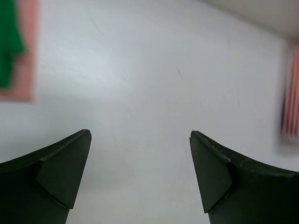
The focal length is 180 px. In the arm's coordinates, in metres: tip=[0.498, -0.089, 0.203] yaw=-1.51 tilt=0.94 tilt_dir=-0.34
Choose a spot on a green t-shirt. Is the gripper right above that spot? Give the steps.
Green t-shirt: at (7, 42)
Where the gripper would land: (92, 118)
Gap right in the image ~ -0.116 m
Gap up in the image ~ 0.114 m
Image right, in the arm's axes = (cos(yaw), sin(yaw)) = (cos(-1.51), sin(-1.51)) = (0.061, -0.998)
Image up, in the arm's axes = (-sin(yaw), cos(yaw)) = (0.998, 0.061)
Move = gap right * image right + gap up * image up = -0.116 * (0.061, -0.998) + 0.114 * (0.998, 0.061) = (0.107, 0.123) m
Target = tip + move = (0.498, -0.089) + (0.107, 0.123) = (0.605, 0.034) m
Distance to move = sqrt(0.107**2 + 0.123**2) = 0.163 m
Lined up (within 0.02 m)? 0.163 >= 0.02, so no
